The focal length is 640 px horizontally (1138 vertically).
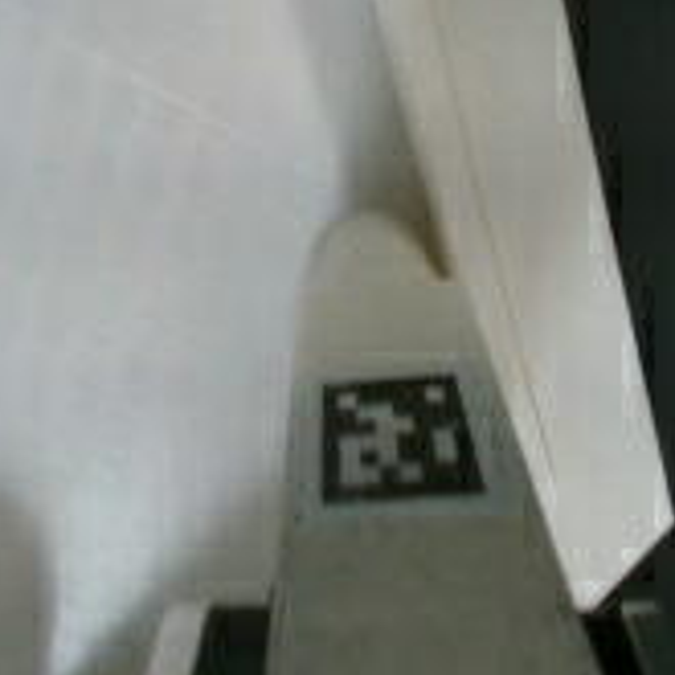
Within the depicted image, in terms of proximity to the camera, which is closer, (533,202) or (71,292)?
(533,202)

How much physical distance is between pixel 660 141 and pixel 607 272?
0.038 meters

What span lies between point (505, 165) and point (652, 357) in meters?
0.063

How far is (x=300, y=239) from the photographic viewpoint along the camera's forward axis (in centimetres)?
14.2

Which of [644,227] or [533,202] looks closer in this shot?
[533,202]

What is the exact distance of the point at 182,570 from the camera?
15.4cm

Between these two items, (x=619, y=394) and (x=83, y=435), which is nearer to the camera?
(x=619, y=394)

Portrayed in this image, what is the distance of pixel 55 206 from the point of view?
0.137 metres

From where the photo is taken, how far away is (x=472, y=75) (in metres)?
0.112

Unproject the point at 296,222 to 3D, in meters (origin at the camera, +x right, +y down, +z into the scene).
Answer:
(-0.009, -0.014, 0.141)

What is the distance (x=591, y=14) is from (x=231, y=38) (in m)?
0.078

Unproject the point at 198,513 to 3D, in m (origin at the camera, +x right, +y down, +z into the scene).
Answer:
(-0.032, 0.023, 0.152)

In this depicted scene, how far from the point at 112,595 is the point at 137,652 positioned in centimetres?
1.0

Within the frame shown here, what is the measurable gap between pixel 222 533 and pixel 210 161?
0.049 m

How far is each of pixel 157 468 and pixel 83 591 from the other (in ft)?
0.080

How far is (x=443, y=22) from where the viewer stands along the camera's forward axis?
4.34 inches

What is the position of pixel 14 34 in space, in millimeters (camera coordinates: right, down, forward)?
(-64, -34, 131)

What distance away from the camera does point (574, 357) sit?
4.85 inches

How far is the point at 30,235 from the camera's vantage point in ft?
0.453

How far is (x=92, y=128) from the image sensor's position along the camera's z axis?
0.443 ft

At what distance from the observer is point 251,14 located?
0.133m
